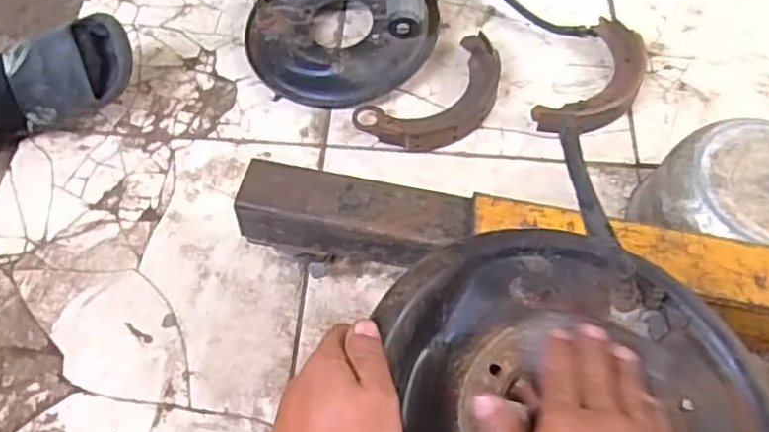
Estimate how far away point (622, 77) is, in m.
0.95
